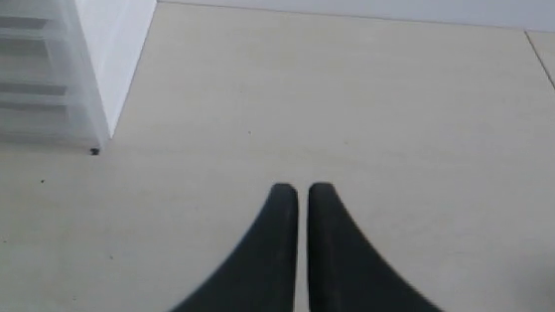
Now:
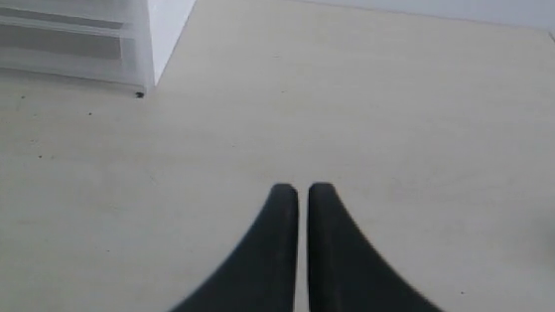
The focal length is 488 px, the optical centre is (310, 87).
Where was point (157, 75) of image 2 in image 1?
[112, 126]
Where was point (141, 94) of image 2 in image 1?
[96, 151]
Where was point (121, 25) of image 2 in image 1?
[64, 89]
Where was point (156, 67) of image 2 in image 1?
[109, 119]
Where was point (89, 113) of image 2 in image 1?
[40, 182]
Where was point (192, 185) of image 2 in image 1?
[154, 266]
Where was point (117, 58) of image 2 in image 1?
[64, 121]
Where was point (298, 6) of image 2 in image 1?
[263, 17]
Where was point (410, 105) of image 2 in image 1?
[382, 140]
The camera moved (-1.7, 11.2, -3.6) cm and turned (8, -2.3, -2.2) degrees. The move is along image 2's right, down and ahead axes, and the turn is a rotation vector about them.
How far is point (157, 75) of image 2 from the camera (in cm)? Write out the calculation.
Match in image 1: (112, 126)
Lens distortion: small
Without the rotation = (112, 126) rotated by (-8, 2.3, 2.2) degrees = (128, 187)
Shift in y = 187 - 75 = 112 px
Pixels from centre = 187 - 87 = 100 px
Depth = (focal length * move down - pixels from centre * move ahead) / shift = (488 * 11.2 - 100 * (-3.6)) / 112 = (5465.6 - (-360)) / 112 = 5825.6 / 112 = 52.0 cm
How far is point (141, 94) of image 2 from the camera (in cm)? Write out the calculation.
Match in image 1: (96, 151)
Lens distortion: small
Without the rotation = (96, 151) rotated by (-8, 2.3, 2.2) degrees = (110, 212)
Shift in y = 212 - 94 = 118 px
Pixels from centre = 212 - 87 = 125 px
Depth = (focal length * move down - pixels from centre * move ahead) / shift = (488 * 11.2 - 125 * (-3.6)) / 118 = (5465.6 - (-450)) / 118 = 5915.6 / 118 = 50.1 cm
